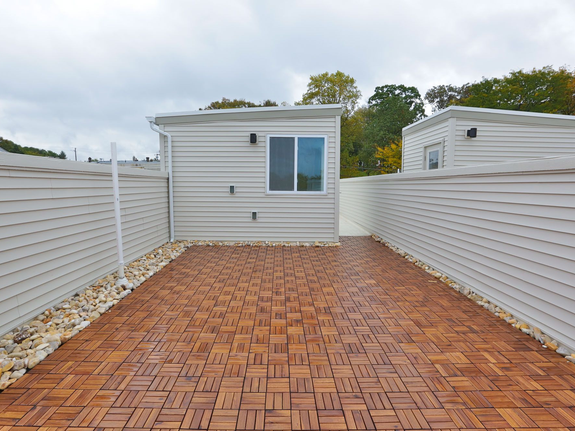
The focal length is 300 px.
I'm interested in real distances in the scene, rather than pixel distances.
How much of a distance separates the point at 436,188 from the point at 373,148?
18.2m

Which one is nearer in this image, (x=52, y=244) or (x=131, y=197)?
(x=52, y=244)

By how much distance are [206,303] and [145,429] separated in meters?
1.69

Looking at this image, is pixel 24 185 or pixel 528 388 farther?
pixel 24 185

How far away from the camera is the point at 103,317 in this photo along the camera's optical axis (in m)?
2.85

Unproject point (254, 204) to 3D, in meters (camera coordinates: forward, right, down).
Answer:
(6.10, -0.69, -0.23)

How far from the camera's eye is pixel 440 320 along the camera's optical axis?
2.90 m

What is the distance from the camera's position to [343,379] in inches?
77.8

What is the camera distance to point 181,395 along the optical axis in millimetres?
1786

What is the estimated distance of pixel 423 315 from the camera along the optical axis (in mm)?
3007

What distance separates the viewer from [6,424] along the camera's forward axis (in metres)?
1.53

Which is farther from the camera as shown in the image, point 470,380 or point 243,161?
point 243,161

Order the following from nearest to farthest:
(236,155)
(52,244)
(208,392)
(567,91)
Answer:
(208,392) < (52,244) < (236,155) < (567,91)

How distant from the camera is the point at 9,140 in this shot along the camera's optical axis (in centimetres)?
1678

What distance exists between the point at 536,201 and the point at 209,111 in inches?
210

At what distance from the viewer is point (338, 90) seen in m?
24.2

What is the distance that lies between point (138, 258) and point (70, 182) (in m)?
1.89

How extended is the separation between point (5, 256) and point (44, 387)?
115 centimetres

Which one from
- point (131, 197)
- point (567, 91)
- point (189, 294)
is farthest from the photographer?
point (567, 91)

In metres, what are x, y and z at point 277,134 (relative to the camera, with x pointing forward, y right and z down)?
(5.96, -0.20, -1.63)

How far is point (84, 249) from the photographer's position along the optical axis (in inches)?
132

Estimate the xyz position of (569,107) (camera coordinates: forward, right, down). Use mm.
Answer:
(16754, 15346, -5880)

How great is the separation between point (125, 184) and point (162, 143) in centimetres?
205
